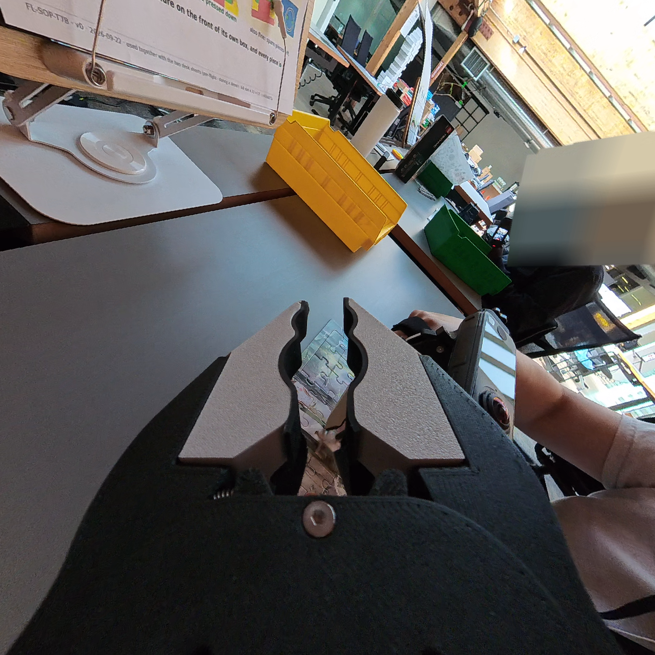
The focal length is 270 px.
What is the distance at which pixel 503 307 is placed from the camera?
3.576 feet

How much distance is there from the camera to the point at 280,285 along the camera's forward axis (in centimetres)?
38.9

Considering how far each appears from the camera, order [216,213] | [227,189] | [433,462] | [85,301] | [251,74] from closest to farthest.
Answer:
[433,462] < [85,301] < [251,74] < [216,213] < [227,189]

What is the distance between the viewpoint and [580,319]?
1215mm

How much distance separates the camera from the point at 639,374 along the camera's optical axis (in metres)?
3.989

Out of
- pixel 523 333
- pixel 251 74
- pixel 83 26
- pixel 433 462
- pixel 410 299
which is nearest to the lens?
pixel 433 462

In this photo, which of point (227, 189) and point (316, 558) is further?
point (227, 189)

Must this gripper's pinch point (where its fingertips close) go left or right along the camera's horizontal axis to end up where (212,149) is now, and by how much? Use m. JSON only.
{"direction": "left", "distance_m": 0.198}

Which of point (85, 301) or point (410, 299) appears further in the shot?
point (410, 299)

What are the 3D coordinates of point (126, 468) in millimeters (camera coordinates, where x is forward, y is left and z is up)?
(62, 46, -32)

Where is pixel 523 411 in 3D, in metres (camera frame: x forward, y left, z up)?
(0.405, -0.289, -0.124)

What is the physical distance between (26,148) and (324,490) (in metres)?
0.437

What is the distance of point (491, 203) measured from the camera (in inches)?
106.59

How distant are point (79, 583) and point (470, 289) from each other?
3.510ft

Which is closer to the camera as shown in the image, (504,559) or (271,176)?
(504,559)

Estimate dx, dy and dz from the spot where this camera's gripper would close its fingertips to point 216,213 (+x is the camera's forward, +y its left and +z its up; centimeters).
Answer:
(23.7, 15.7, 14.8)

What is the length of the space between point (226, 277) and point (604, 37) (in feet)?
22.892

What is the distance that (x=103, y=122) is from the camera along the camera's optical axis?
13.58 inches

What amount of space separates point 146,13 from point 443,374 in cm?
29.7

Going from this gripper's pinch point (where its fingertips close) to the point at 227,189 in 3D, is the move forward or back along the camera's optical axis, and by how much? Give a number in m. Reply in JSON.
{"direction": "forward", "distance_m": 0.285}

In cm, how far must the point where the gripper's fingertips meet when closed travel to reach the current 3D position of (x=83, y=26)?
21.9

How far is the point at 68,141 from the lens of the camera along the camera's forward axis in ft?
0.969

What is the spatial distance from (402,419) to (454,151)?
5.727 ft

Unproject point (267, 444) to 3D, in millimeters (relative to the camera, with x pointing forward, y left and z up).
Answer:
(68, 15, -29)

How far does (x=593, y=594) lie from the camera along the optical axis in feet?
1.032

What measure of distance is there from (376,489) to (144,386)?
0.746ft

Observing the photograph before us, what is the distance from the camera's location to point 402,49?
4511mm
